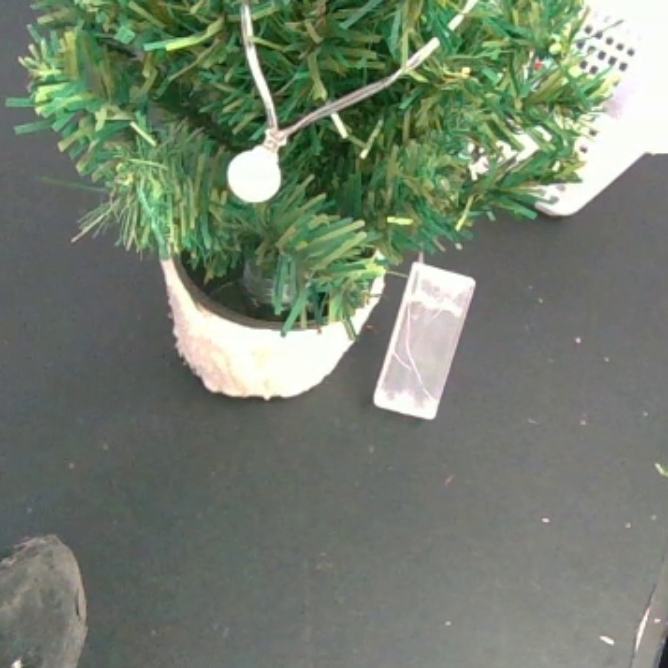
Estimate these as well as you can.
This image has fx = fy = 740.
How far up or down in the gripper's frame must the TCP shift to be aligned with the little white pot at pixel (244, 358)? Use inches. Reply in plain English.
The gripper's vertical error to the little white pot at pixel (244, 358), expressed in its own frame, is 3.3 in down.
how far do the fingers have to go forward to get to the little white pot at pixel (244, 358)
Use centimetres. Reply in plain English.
Counting only the direction the gripper points, the little white pot at pixel (244, 358) is ahead of the jaw tips by 22.1 cm.
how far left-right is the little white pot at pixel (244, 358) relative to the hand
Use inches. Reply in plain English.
The off-center distance of the little white pot at pixel (244, 358) from the gripper centerline is 3.3 in left.
